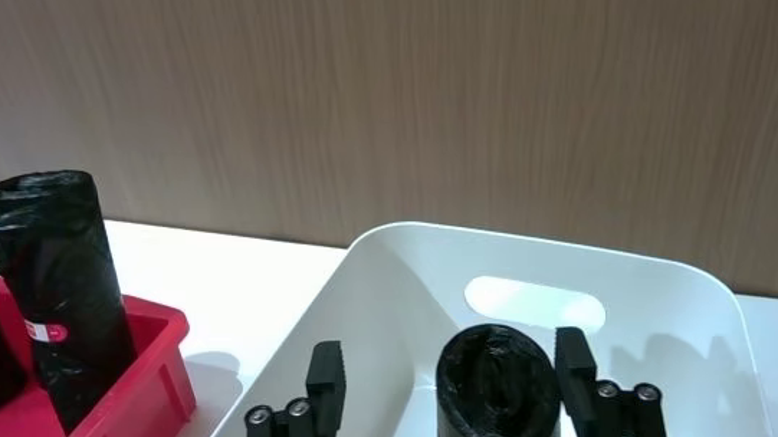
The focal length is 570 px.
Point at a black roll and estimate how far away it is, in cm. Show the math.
Location: (498, 394)
Edge pixels: (437, 397), (560, 400)
Apparent size = √((560 − 437)² + (400 − 397)²) = 123 px
Real size ≈ 3.1 cm
Distance from the camera = focal length × real size ÷ apparent size = 570 × 3.1 ÷ 123 = 14.4 cm
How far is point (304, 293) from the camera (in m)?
0.449
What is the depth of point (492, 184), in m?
0.432
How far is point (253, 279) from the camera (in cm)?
46.5
